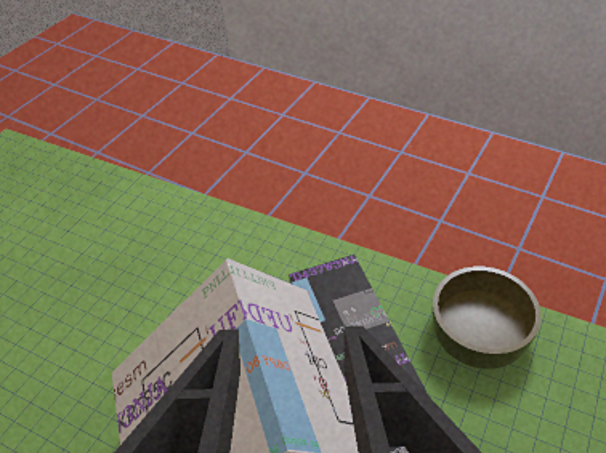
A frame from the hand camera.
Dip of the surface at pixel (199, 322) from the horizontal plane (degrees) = 40
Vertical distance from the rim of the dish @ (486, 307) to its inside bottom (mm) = 16
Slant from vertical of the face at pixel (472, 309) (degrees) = 90
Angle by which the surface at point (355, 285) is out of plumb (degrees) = 90
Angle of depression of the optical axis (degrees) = 47
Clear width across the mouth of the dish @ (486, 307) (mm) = 49
